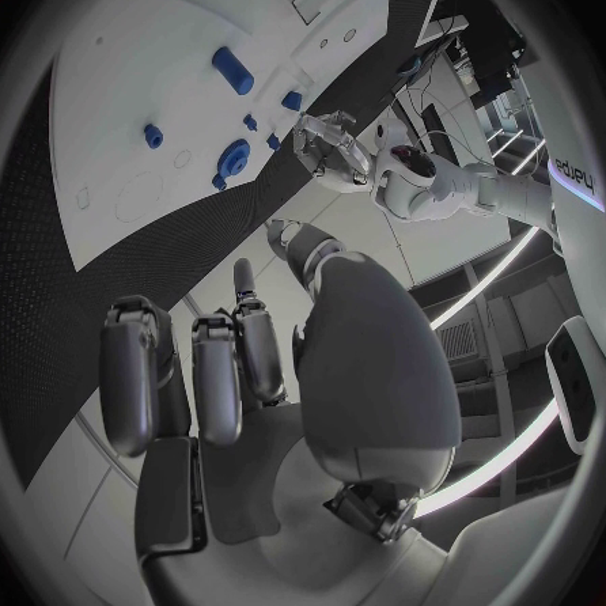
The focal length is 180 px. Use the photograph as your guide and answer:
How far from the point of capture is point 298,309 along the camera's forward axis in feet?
4.79

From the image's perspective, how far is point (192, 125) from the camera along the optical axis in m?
0.14

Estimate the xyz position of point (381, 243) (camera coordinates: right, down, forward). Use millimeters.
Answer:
(687, -411, 1508)

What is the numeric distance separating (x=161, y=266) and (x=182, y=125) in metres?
0.31

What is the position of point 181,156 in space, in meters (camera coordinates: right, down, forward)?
(-0.142, -0.139, 0.161)

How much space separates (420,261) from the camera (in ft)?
4.72

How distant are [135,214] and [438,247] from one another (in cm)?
183.0

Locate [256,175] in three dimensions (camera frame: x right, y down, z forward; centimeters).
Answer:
(-11.6, -25.7, 41.3)

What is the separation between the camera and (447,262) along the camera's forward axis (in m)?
1.34

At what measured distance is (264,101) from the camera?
188mm

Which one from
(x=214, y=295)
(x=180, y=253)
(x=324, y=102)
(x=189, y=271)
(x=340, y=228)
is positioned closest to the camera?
(x=324, y=102)

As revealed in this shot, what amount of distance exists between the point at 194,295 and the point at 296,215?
101.5 cm

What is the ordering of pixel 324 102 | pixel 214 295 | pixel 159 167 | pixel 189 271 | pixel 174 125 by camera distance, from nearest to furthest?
pixel 174 125 < pixel 159 167 < pixel 324 102 < pixel 189 271 < pixel 214 295

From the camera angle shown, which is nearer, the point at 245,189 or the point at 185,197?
the point at 185,197

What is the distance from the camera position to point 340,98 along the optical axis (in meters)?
0.35

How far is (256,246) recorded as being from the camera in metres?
1.38

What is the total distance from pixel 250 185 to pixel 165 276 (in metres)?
0.31

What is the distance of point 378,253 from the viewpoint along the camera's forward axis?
5.074 feet

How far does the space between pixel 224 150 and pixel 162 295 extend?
45.6cm

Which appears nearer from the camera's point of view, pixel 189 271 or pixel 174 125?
pixel 174 125

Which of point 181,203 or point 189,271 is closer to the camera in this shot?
point 181,203

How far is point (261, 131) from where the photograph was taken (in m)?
0.25

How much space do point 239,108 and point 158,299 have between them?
52.3cm
